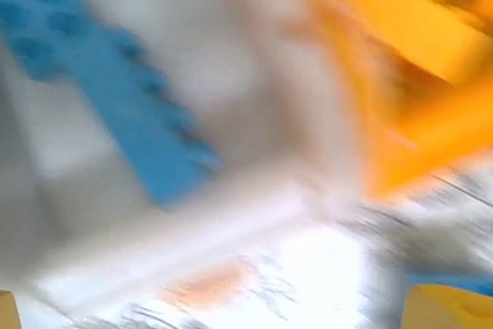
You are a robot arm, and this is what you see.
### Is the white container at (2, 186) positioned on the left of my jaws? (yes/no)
Yes

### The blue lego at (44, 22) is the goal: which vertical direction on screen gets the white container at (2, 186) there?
up

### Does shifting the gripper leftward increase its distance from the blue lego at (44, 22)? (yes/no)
No

